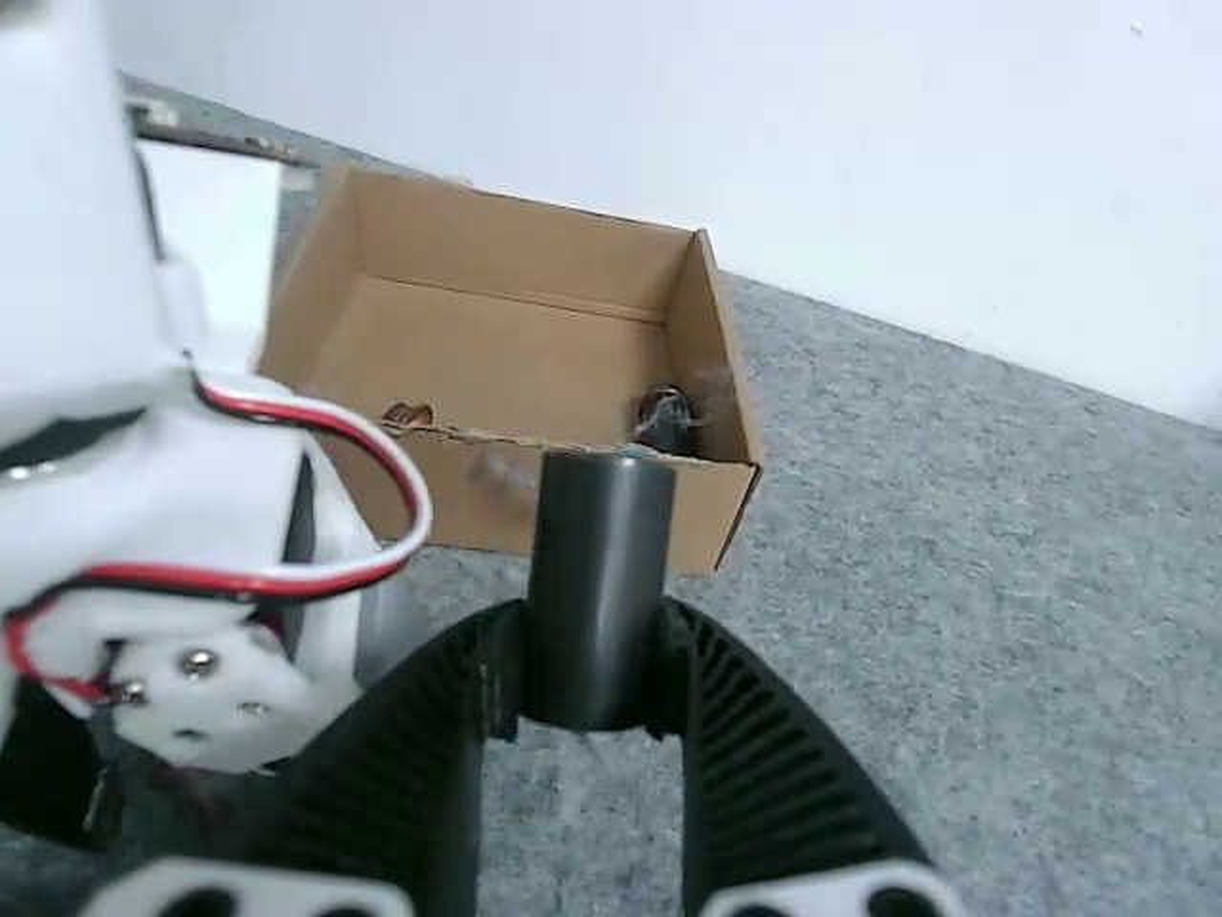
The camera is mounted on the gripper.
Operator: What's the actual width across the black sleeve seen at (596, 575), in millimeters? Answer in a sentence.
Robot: Width-wise, the black sleeve seen at (596, 575) comes in at 20 millimeters.
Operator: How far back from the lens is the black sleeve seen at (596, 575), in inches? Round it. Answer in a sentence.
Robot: The distance from the camera to the black sleeve seen at (596, 575) is 5 inches.
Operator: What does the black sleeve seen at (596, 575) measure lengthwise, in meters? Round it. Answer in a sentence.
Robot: End to end, the black sleeve seen at (596, 575) spans about 0.04 meters.
